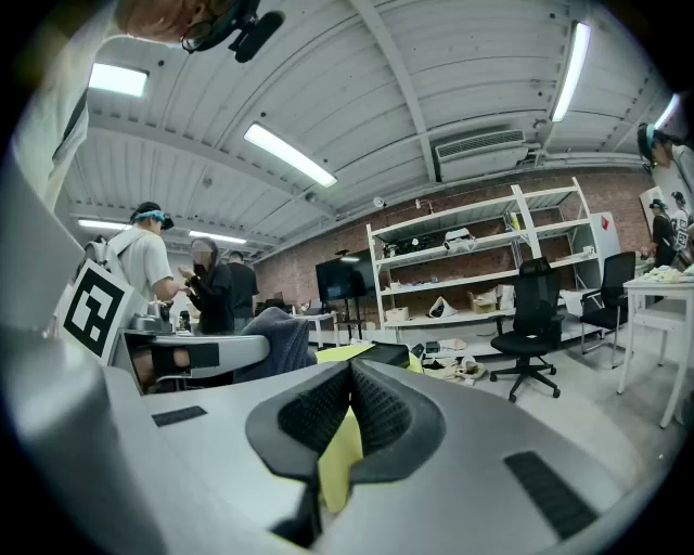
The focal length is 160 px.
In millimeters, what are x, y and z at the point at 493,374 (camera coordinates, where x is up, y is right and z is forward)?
(-918, 1413, 1225)

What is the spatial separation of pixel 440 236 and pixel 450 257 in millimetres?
375

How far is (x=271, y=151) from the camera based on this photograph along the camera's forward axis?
53.09 inches

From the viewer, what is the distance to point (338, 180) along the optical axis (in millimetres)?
2602

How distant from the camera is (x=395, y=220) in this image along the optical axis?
2955 millimetres

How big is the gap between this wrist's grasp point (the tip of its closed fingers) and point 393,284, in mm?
2242

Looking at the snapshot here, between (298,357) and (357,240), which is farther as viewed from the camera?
(357,240)

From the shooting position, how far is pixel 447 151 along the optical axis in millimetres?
1735

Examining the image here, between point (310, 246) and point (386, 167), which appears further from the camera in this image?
point (310, 246)

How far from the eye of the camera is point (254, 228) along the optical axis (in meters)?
3.57

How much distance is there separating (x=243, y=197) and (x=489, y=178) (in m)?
4.27

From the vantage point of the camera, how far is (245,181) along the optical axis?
2.13 meters

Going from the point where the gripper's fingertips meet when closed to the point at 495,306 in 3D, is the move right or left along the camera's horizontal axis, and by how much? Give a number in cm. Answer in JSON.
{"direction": "right", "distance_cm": 167.9}

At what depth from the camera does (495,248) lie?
207.9cm

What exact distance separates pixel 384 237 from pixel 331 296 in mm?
1419

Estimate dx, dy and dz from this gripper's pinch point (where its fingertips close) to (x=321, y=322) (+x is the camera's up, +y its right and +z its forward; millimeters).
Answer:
(-867, -717, 3630)

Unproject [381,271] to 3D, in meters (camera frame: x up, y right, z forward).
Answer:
(0.210, 0.525, 3.013)

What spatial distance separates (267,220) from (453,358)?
436.3 cm

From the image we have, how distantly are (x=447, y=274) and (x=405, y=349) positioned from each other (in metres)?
2.33

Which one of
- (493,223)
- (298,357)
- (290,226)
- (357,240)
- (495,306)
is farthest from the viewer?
(290,226)

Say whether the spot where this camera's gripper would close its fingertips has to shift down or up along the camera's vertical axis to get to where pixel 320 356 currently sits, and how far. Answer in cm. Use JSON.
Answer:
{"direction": "down", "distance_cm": 34.3}

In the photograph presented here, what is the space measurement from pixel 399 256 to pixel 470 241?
90.1 cm

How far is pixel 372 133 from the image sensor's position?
170.8 centimetres

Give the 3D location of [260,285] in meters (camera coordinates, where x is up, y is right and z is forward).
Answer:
(-0.093, -3.133, 5.206)

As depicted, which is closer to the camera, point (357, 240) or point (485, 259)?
point (485, 259)

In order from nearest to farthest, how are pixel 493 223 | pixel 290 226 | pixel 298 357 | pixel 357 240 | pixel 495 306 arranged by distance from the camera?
pixel 298 357
pixel 495 306
pixel 493 223
pixel 357 240
pixel 290 226

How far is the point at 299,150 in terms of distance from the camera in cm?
145.8
